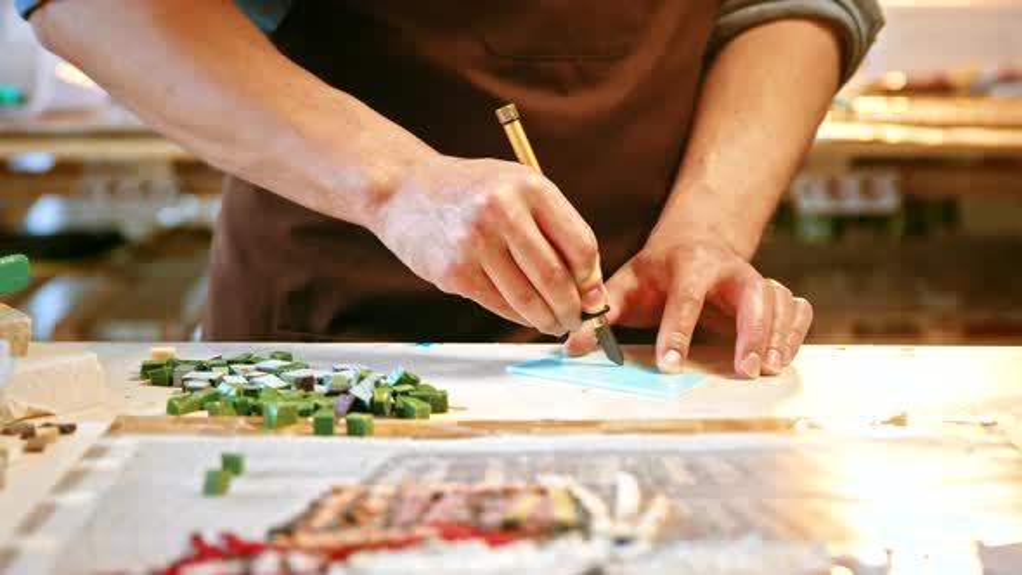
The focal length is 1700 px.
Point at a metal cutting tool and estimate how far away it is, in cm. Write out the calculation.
Location: (529, 160)
Edge pixels: (504, 108), (619, 364)
Span in the image = √((619 − 504)² + (364 − 108)²) = 281 px
Actual span ≈ 15.5 cm
Distance = focal length × actual span ÷ span in the image = 1700 × 15.5 ÷ 281 = 93.8 cm
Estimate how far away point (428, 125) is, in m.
1.08
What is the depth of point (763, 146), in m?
1.11
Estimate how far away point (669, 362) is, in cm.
93.8
